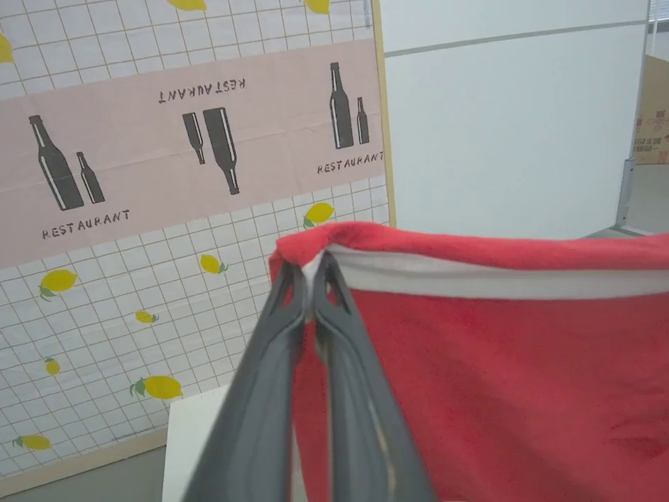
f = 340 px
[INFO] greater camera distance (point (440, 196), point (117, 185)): Point (440, 196)
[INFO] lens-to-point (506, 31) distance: 41 in
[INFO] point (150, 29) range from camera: 22 in
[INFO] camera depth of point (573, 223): 59 in
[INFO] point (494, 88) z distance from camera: 43 in
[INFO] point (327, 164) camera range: 31 in
